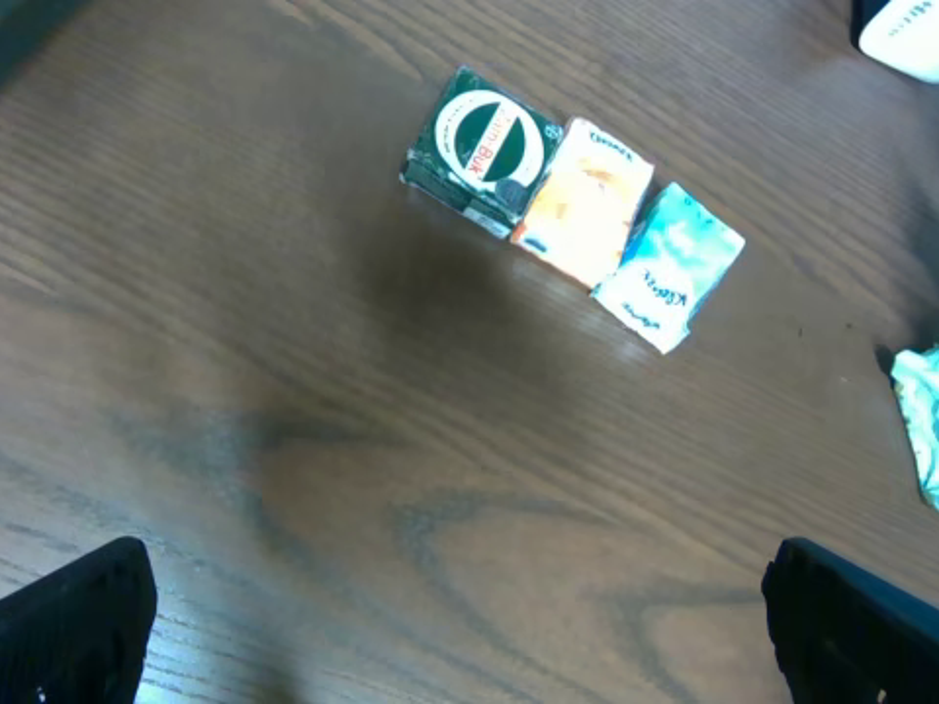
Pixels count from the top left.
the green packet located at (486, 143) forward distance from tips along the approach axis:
250 millimetres.
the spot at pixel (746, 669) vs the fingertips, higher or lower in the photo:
Lower.
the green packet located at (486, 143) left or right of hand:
Right.
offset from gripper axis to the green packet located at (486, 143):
16 millimetres right and 28 millimetres up.
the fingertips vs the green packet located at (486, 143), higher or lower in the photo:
Lower.
